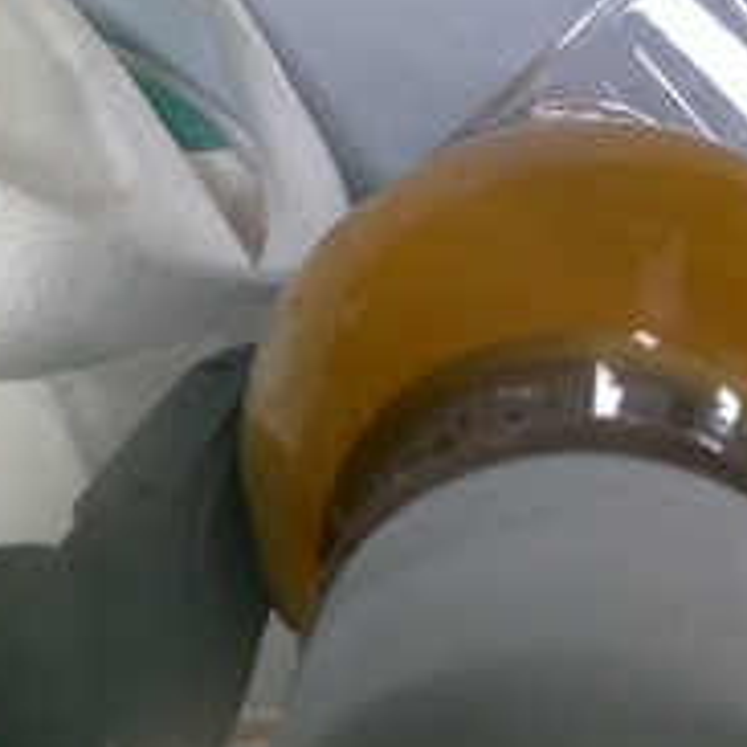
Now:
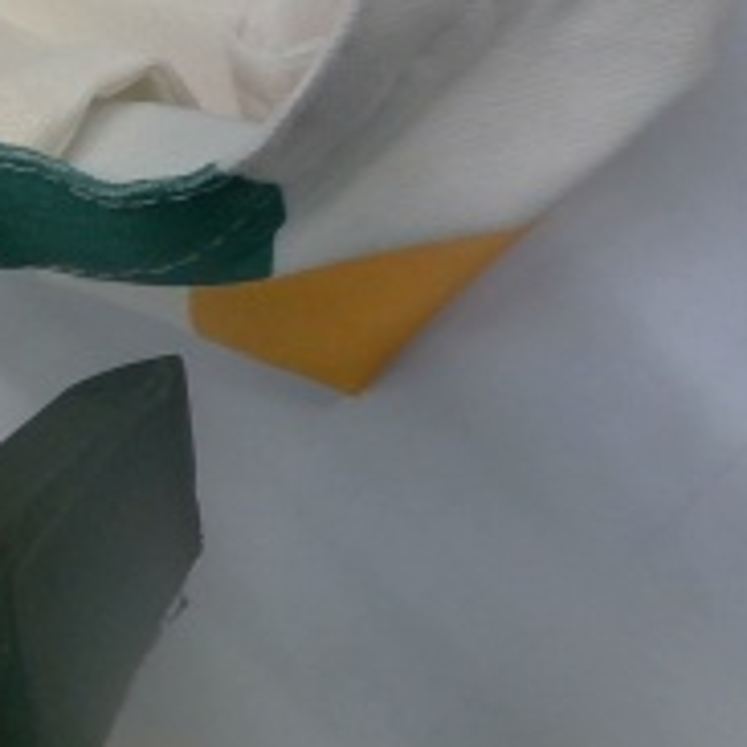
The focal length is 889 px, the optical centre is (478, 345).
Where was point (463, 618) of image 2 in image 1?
out of view
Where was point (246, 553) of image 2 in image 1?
out of view
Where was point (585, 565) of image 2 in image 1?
out of view
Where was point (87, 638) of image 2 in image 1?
on the gripper
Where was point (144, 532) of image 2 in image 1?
on the gripper
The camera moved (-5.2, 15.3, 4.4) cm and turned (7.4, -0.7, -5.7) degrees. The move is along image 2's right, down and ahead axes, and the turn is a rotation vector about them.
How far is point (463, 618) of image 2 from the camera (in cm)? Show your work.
In image 1: out of view, so can't triangulate
Estimated depth ≈ 21.3 cm
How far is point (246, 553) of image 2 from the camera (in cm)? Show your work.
In image 1: out of view, so can't triangulate
Estimated depth ≈ 21.5 cm
